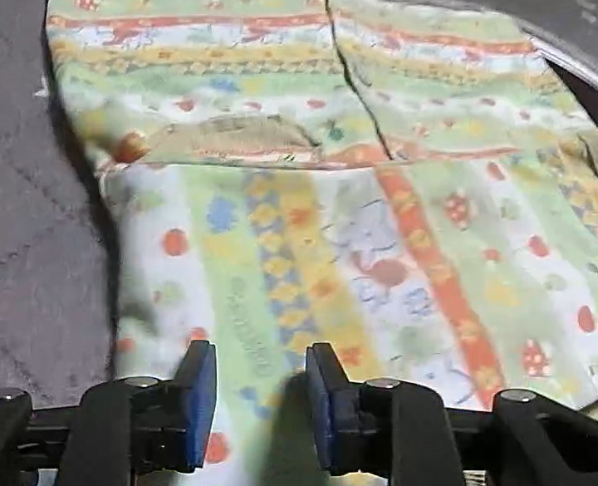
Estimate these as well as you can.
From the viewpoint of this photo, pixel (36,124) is 9.2 inches away.
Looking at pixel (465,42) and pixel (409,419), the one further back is pixel (465,42).
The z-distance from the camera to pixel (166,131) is 9.6 inches.
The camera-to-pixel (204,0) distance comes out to 13.3 inches.
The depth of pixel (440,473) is 3.0 inches.
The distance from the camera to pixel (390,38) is 14.7 inches.
